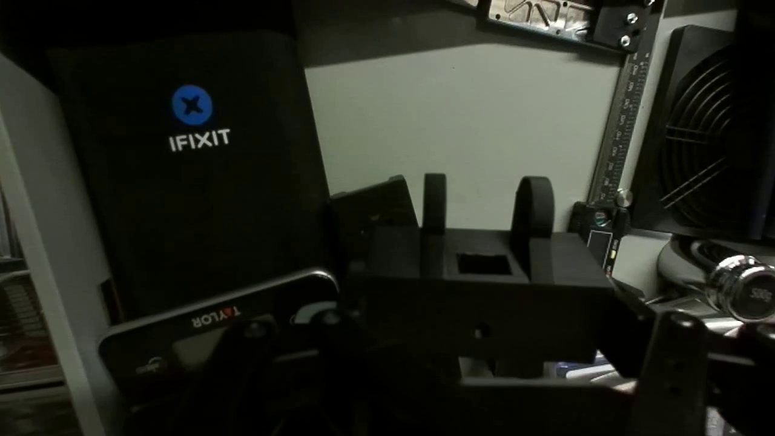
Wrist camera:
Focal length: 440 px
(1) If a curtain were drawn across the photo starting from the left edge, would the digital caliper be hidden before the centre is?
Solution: no
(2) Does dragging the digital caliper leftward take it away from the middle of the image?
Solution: no
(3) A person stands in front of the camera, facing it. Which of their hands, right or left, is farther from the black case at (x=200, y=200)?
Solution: left
